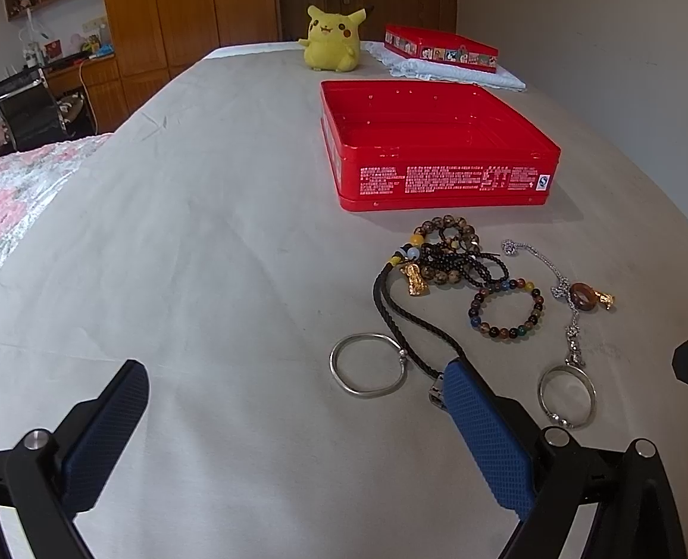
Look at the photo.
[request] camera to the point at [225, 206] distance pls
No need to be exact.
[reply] 350 millimetres
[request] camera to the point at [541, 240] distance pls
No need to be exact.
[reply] 329 millimetres
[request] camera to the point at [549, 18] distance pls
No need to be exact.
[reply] 1205 millimetres
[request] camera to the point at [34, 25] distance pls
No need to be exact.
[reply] 1609 millimetres
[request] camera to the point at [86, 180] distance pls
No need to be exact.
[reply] 399 millimetres
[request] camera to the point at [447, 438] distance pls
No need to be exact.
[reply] 197 millimetres
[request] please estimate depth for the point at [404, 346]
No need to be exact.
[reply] 239 millimetres
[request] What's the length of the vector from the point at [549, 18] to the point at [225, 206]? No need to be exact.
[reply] 1828 millimetres
